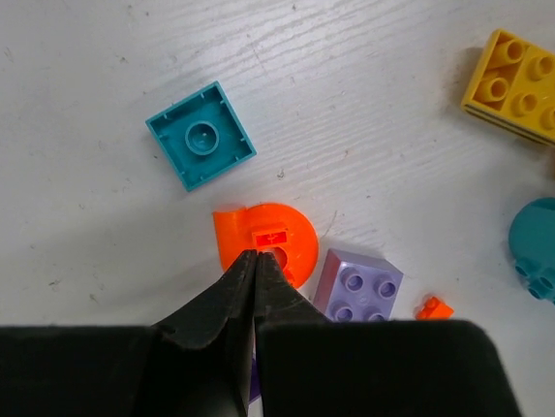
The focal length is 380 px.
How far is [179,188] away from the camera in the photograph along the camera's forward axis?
0.17 m

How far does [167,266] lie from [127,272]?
0.02 meters

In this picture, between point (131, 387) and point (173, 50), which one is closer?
point (131, 387)

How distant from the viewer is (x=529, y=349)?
0.21 meters

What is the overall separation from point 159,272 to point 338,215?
8.9 centimetres

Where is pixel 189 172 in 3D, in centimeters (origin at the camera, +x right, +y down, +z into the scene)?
(-3.6, -1.5, 15.6)

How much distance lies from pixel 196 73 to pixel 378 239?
0.376 feet

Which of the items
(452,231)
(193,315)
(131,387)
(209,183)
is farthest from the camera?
(452,231)

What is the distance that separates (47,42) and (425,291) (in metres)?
0.21

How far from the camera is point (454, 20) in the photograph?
0.17m

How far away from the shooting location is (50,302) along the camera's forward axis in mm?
171

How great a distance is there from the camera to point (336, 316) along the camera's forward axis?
0.17m

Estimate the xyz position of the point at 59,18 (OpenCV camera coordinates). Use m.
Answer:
(-0.088, -0.076, 0.151)

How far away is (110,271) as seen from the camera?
173 mm

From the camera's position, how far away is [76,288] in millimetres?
172

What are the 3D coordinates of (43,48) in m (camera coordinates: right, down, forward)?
(-0.095, -0.065, 0.152)

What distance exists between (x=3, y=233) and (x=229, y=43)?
129 mm

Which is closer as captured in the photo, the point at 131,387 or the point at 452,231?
the point at 131,387

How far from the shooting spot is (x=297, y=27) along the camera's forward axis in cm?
16.5

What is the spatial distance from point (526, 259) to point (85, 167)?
0.21 m

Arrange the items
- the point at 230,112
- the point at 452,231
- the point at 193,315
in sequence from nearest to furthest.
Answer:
the point at 193,315 < the point at 230,112 < the point at 452,231

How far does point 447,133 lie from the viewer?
18.3cm

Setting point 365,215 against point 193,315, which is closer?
point 193,315
